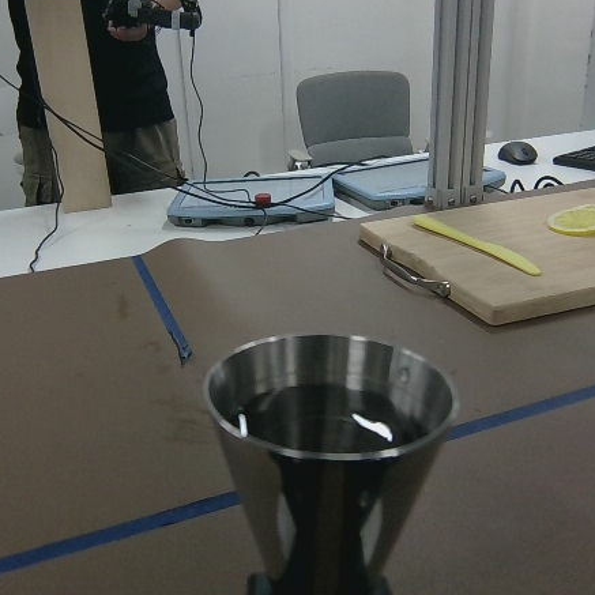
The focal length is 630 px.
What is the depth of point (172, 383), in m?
0.44
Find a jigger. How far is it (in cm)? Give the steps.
Location: (334, 489)
Opposite edges: (228, 464), (430, 464)
Size in the image = 430 - 228 = 202 px
True size ≈ 6.0 cm
Distance = focal length * true size / size in the image = 630 * 6.0 / 202 = 18.7 cm
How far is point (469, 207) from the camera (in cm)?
73.2
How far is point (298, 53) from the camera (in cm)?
266.1
